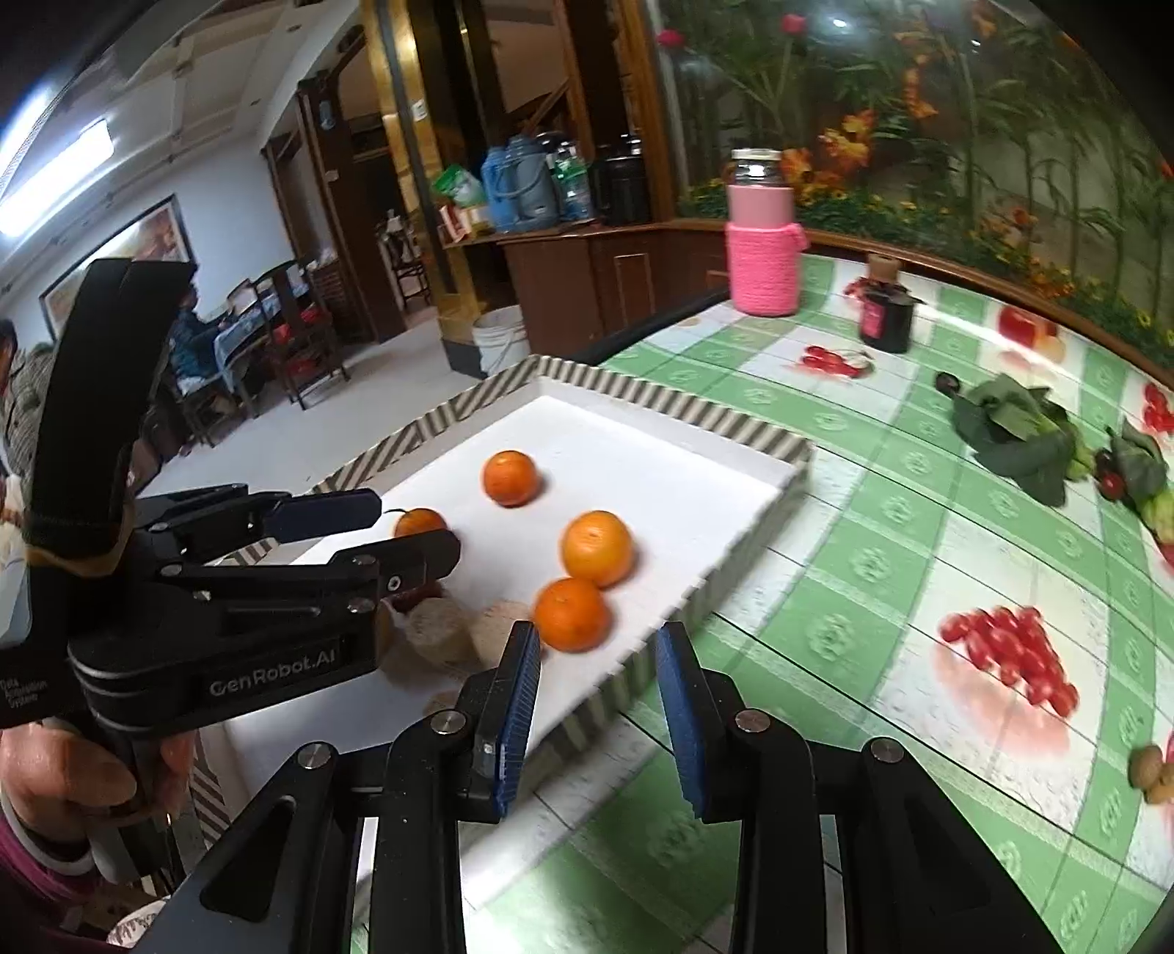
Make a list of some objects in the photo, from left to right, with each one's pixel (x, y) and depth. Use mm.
wooden chair: [304, 349], 2561 mm
wooden chair: [403, 262], 3536 mm
beige root vegetable piece: [436, 629], 181 mm
beige root vegetable piece: [490, 632], 174 mm
blue plastic jug: [498, 183], 1217 mm
white bucket: [501, 339], 1752 mm
orange fruit: [511, 478], 247 mm
blue plastic jug: [533, 191], 1196 mm
orange fruit: [571, 614], 172 mm
orange fruit: [597, 547], 191 mm
black thermos: [619, 187], 1098 mm
pink bottle: [764, 244], 368 mm
black thermos: [886, 321], 328 mm

